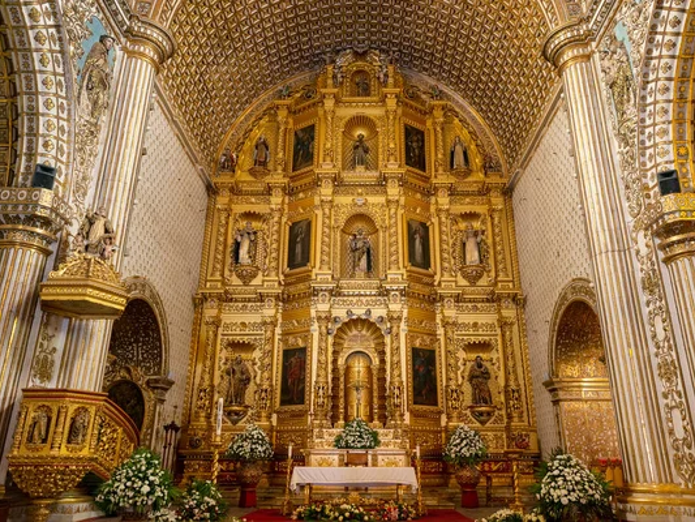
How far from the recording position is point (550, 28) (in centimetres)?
1374

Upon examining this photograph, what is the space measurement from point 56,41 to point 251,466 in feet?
34.6

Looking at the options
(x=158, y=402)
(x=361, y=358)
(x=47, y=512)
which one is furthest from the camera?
(x=361, y=358)

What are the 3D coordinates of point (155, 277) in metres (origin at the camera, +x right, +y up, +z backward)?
(-5.21, -0.44, -15.18)

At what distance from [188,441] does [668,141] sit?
14844mm

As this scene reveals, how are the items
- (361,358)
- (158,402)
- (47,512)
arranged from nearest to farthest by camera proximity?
(47,512) < (158,402) < (361,358)

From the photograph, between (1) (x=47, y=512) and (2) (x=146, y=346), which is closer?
(1) (x=47, y=512)

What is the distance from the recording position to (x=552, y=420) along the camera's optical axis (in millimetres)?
15392

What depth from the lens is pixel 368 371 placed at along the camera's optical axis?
1818 cm

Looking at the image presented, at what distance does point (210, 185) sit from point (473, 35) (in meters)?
10.6

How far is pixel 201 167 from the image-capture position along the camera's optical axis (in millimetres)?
19053

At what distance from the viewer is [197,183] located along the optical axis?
19040mm

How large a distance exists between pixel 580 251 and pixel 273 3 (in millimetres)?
13041

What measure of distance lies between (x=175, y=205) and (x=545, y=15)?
1153 centimetres

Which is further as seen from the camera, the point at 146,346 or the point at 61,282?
the point at 146,346

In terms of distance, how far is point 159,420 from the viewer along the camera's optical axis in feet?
50.5

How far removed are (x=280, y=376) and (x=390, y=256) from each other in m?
5.37

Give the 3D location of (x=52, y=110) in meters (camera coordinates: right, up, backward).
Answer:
(-5.30, 2.71, -10.09)

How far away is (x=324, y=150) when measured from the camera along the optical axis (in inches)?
791

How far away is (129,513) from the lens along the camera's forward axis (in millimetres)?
9036

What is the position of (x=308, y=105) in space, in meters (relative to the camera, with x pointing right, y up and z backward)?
(-1.50, 5.98, -21.28)

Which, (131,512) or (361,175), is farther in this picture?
(361,175)

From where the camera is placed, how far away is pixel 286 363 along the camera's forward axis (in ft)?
59.0
